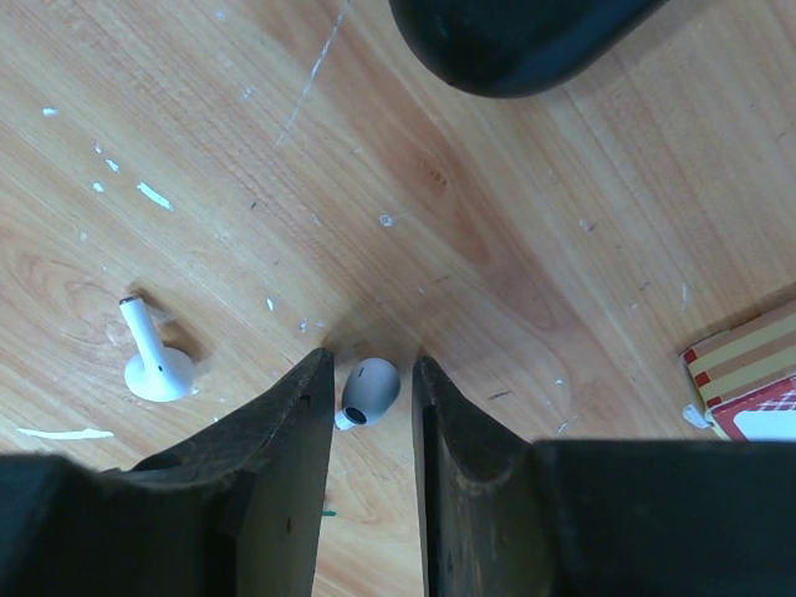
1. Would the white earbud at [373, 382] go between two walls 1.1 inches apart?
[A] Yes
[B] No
[A] Yes
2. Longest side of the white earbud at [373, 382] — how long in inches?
0.8 inches
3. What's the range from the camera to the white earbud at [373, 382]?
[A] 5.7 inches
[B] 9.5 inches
[A] 5.7 inches
